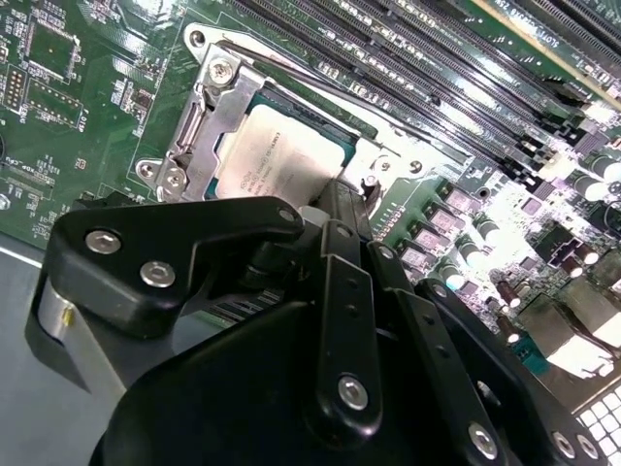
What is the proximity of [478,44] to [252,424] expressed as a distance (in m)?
0.138

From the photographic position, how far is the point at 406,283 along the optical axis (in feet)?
0.380

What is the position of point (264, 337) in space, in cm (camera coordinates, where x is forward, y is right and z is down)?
(7.7, -0.9, 2.2)

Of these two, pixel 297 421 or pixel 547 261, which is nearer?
pixel 297 421

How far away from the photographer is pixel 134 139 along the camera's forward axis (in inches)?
6.05

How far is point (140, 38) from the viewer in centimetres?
13.6

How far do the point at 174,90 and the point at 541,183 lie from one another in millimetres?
141

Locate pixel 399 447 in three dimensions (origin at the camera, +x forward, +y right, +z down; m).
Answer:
(0.067, 0.016, 0.038)

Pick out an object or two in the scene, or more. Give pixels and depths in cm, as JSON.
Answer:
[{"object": "cpu", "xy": [282, 156], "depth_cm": 14.8}]

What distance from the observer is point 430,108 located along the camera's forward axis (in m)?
0.143

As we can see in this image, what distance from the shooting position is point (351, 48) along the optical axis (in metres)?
0.134

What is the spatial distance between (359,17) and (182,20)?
61 millimetres

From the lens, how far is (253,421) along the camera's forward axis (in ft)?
0.200

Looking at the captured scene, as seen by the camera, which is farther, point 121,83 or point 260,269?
point 121,83

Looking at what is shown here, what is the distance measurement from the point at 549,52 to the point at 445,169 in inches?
2.07

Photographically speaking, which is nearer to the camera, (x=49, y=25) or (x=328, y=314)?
(x=328, y=314)

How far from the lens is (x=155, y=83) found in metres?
0.143

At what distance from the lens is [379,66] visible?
13.7cm
